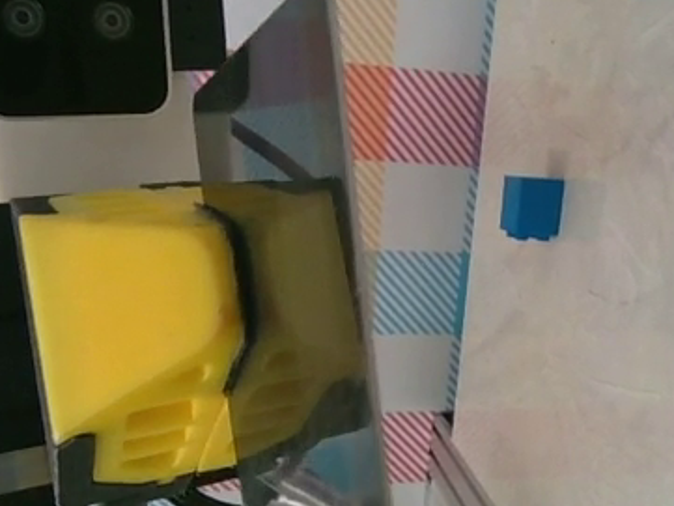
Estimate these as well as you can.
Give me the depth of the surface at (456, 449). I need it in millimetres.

707

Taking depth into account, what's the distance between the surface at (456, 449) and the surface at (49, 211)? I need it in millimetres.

641

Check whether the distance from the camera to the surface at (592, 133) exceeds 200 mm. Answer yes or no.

Yes

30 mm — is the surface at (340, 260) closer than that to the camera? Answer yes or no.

No

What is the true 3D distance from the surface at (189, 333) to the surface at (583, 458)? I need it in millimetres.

416

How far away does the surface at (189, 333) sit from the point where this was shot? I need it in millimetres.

98

